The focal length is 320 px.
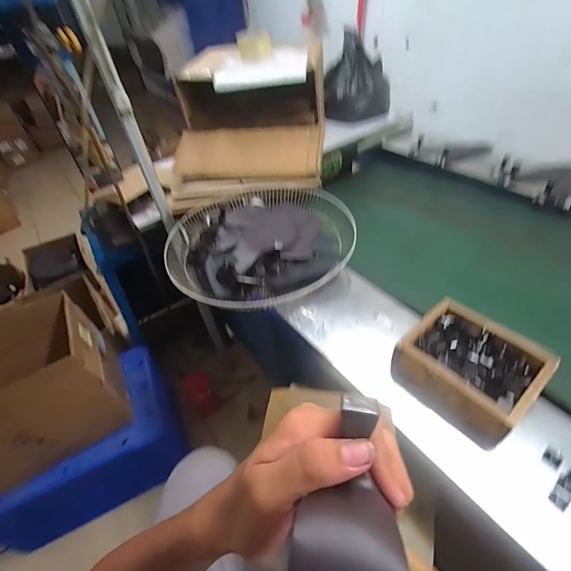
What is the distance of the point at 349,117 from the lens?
49.79 inches

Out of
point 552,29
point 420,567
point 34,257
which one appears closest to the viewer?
point 420,567

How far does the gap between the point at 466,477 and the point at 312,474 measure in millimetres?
420

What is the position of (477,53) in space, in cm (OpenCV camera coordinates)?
(96.4, -116.3, 162.7)

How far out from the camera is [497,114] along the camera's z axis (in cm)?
167.4

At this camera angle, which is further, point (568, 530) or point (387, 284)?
point (387, 284)

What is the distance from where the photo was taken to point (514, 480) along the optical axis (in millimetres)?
435

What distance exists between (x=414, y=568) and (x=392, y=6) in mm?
2366

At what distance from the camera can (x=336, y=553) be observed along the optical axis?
13.6 centimetres

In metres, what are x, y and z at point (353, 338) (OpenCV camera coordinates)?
(0.129, 0.100, 0.615)

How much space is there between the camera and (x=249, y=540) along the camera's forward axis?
0.174 metres

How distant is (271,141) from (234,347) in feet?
3.275

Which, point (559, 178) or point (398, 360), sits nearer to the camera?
point (398, 360)

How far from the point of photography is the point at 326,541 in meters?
0.138

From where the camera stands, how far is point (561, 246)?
0.773 meters

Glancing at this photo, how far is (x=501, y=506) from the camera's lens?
1.385 ft

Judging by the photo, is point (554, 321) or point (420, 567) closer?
point (420, 567)

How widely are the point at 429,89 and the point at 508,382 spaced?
1894mm

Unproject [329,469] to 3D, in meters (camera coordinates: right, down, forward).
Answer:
(0.021, 0.089, 0.158)

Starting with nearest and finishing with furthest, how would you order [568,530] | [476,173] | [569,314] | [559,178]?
1. [568,530]
2. [569,314]
3. [559,178]
4. [476,173]

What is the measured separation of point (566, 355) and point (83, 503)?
4.307 feet

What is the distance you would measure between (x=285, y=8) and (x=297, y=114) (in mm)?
1890

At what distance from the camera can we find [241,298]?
2.110ft
